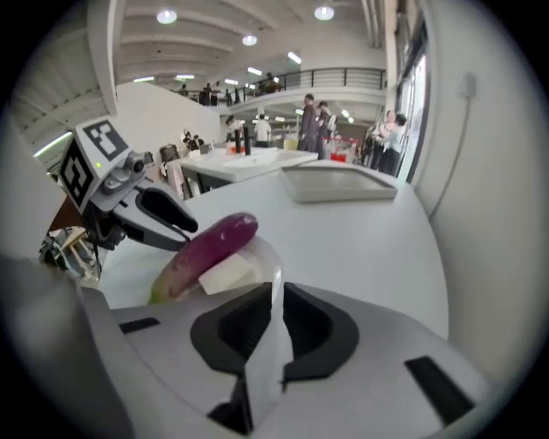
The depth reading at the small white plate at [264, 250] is 192 mm.
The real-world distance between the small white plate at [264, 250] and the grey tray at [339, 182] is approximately 371 mm.
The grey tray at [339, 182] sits 417 mm from the camera.
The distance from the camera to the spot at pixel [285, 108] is 4090 mm.
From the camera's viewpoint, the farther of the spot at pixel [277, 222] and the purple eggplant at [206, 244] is the spot at pixel [277, 222].
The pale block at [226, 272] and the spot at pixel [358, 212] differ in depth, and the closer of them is the pale block at [226, 272].
